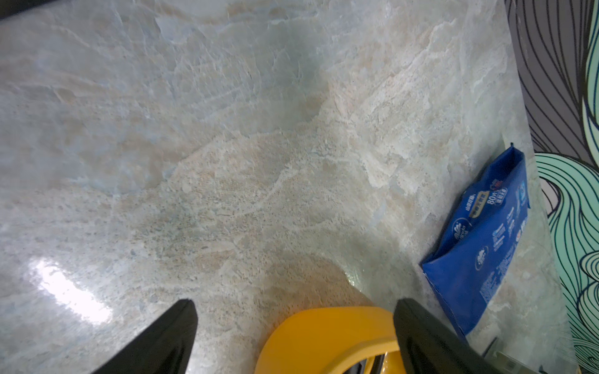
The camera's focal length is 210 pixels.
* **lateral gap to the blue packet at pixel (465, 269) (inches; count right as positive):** 7.2
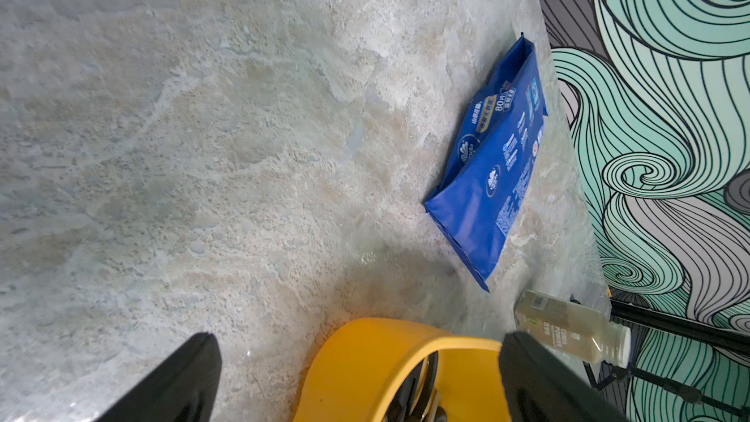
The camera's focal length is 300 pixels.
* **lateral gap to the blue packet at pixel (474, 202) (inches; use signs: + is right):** 3.8
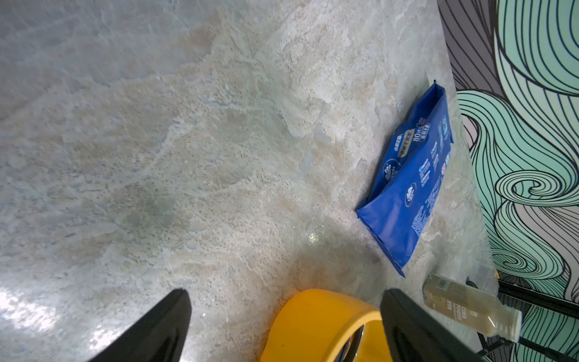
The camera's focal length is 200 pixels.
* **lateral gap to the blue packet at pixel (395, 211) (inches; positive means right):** 4.9
